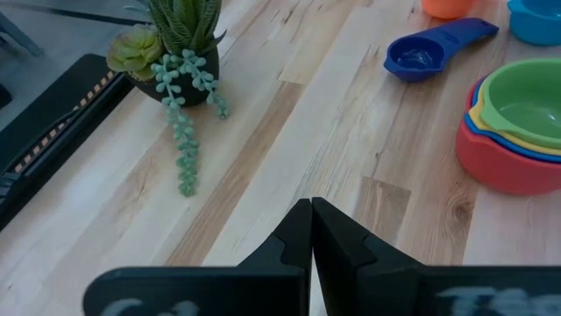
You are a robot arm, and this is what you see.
Tell me whether the red cup at column 519, row 175 sits left of the fingers. Write 1 for yes and 0 for no. 0
Distance from the jaw tips to the red cup at column 519, row 175 along the approach axis in centimeters? 7.1 centimeters
